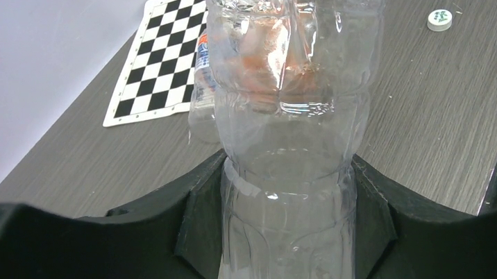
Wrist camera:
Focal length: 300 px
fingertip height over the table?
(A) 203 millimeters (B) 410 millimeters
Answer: (A) 203 millimeters
